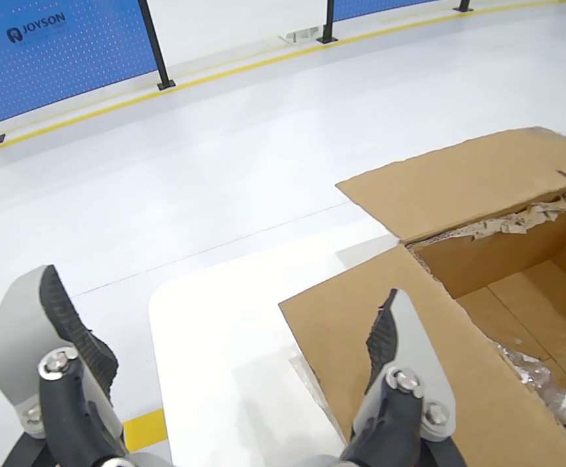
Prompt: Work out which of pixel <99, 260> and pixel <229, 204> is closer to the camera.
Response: Pixel <99, 260>.

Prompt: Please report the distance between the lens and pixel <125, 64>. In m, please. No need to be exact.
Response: Roughly 2.3 m.

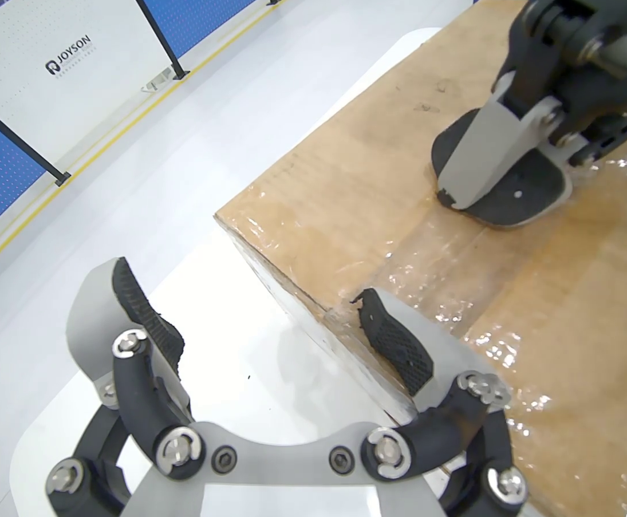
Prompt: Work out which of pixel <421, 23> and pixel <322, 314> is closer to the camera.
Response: Pixel <322, 314>.

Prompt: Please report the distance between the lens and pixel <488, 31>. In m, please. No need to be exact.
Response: Roughly 0.2 m.

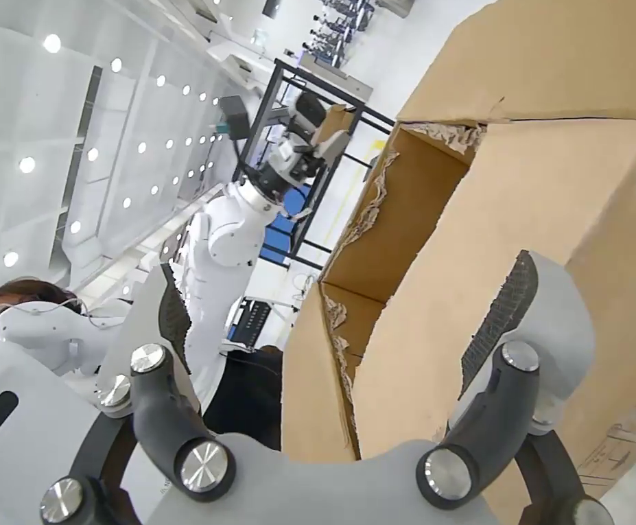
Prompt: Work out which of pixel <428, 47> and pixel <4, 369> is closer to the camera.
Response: Pixel <4, 369>.

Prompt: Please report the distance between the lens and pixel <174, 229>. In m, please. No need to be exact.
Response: Roughly 6.4 m.

